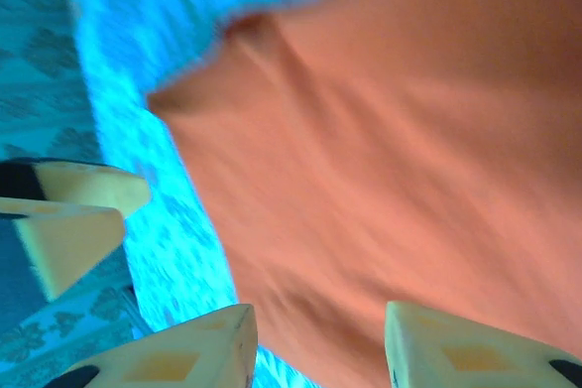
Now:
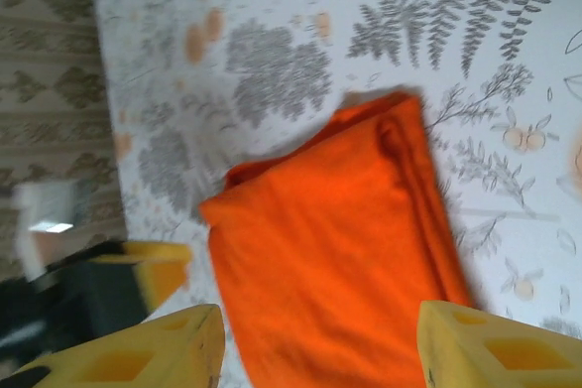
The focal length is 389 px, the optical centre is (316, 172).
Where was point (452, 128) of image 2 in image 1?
out of view
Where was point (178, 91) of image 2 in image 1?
out of view
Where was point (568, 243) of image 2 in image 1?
out of view
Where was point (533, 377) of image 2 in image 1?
on the gripper
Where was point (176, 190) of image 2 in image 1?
[135, 58]
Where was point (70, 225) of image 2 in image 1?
out of view
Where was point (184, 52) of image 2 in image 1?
out of view
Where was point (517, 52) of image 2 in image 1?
out of view
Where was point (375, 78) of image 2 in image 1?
out of view
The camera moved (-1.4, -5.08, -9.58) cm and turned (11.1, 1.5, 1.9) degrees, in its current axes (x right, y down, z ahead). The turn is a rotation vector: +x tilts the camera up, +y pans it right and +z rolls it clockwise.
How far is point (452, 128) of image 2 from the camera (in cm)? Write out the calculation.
Match in image 1: out of view, so can't triangulate
Estimated depth: about 21.3 cm
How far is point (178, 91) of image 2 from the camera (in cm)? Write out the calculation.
Match in image 1: out of view, so can't triangulate
Estimated depth: about 42.9 cm
